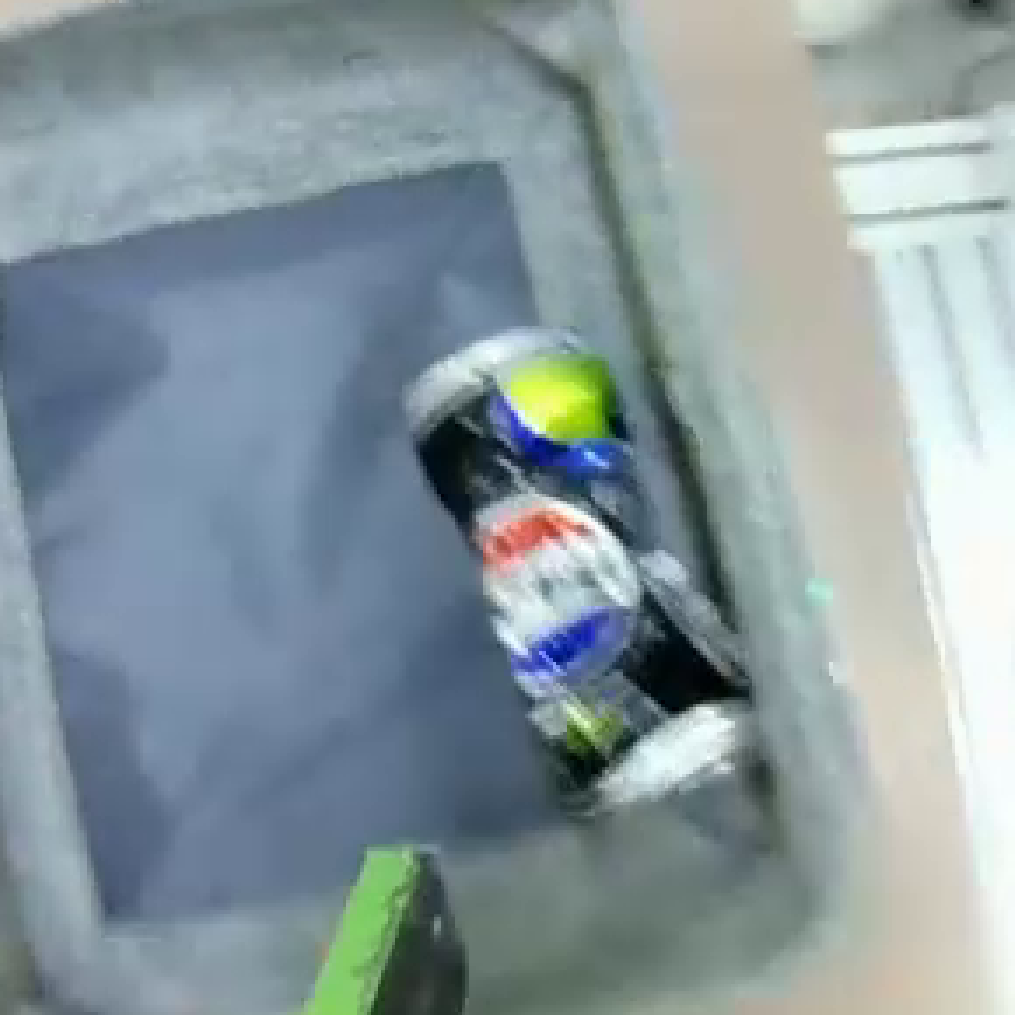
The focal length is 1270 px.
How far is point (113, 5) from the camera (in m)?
0.305
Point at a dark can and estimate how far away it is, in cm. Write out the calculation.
Position in the image: (624, 659)
Edge pixels: (490, 341), (677, 786)
Size in pixels = √((677 − 490)² + (786 − 341)²) = 483 px
Physical size ≈ 12.3 cm
Distance = focal length × physical size / size in pixels = 1270 × 12.3 / 483 = 32.3 cm
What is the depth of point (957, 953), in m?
0.364
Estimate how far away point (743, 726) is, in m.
0.311
